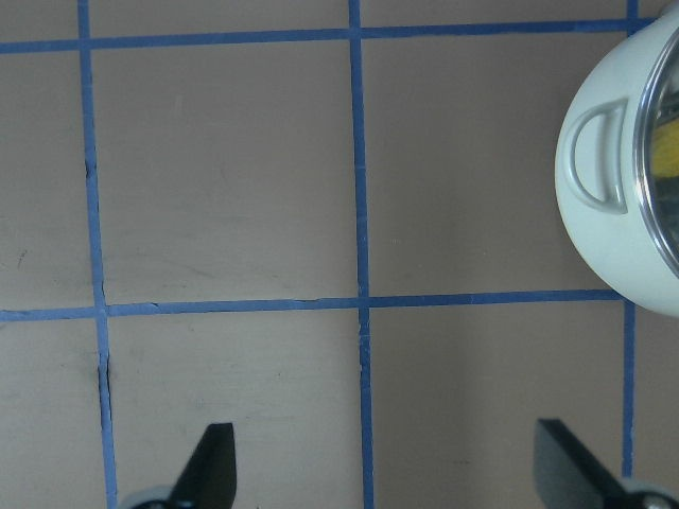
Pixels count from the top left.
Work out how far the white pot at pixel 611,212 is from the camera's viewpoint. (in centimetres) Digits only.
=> 32.2
